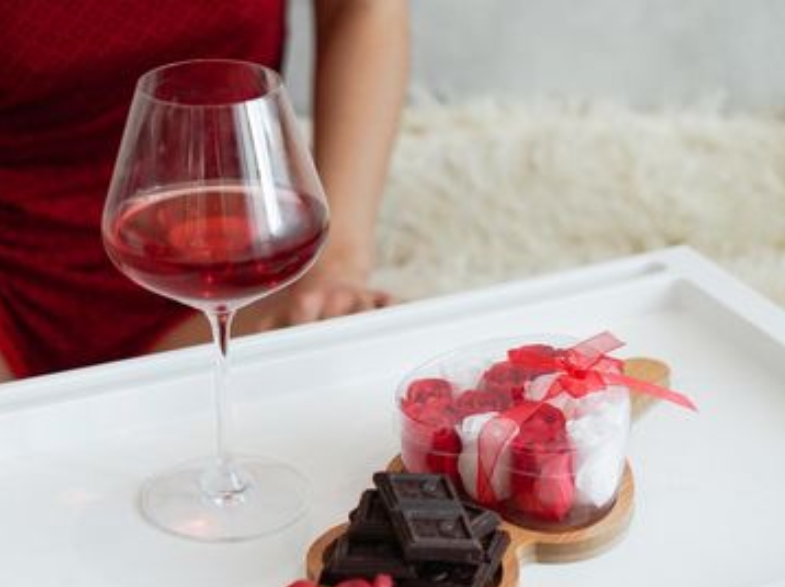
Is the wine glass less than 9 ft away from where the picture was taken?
Yes.
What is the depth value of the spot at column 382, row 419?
About 4.8 ft from the camera.
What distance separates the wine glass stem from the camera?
Roughly 4.5 ft.
